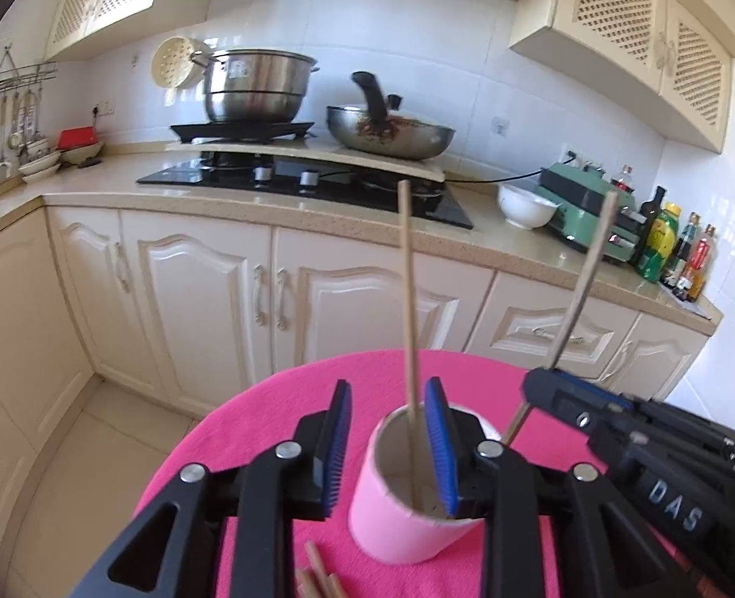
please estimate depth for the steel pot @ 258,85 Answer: roughly 23 inches
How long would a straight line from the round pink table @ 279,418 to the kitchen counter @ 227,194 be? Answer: roughly 17 inches
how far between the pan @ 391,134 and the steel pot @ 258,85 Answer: roughly 13 inches
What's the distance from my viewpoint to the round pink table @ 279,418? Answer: roughly 11 inches
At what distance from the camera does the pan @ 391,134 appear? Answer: roughly 23 inches
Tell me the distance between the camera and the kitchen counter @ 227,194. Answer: roughly 21 inches
